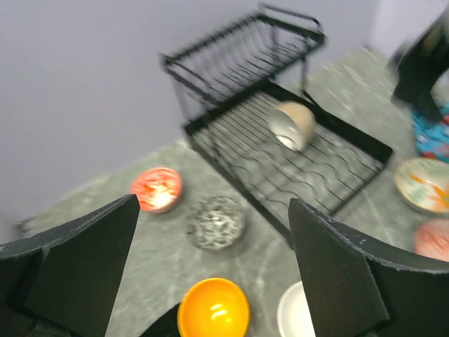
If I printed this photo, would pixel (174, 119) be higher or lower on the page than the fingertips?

higher

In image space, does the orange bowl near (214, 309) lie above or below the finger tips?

below

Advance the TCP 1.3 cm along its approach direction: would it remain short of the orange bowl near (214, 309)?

yep

